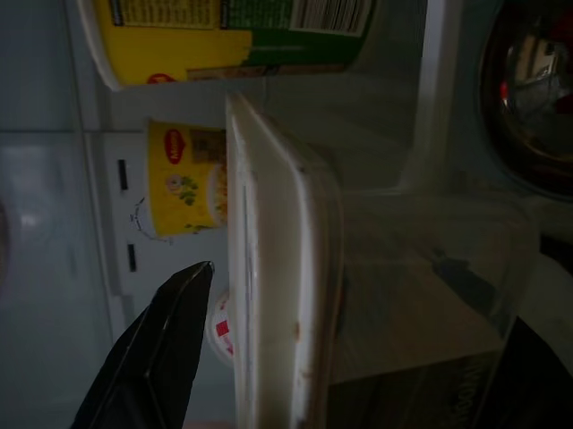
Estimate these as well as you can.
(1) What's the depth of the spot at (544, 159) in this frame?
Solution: I'd estimate 25.4 cm.
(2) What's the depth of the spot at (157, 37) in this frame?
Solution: I'd estimate 13.1 cm.
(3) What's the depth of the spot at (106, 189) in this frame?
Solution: I'd estimate 35.9 cm.
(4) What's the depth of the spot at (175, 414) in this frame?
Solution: I'd estimate 7.3 cm.
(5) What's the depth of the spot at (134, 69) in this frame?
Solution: I'd estimate 13.9 cm.
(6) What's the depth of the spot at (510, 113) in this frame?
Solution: I'd estimate 27.1 cm.
